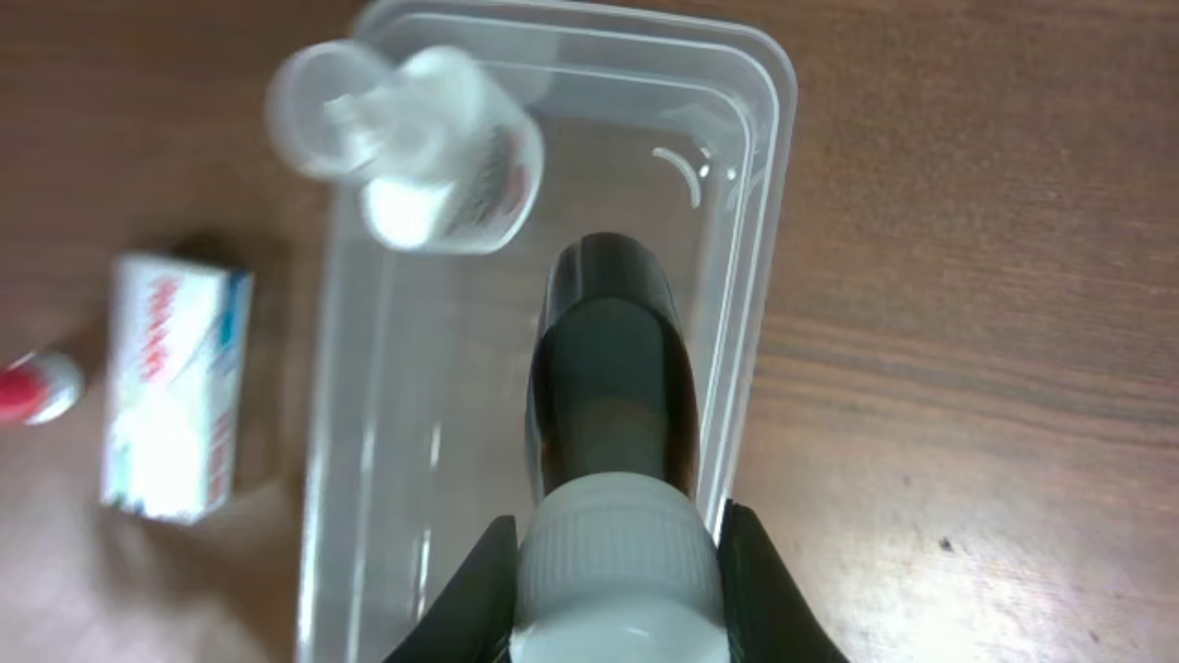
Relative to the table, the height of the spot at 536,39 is 9.4 cm.
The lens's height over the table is 27.9 cm.
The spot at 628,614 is 21.5 cm above the table.
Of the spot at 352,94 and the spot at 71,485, the spot at 71,485 is lower.
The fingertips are 18.9 cm off the table.
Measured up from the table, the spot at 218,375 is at 1.9 cm.
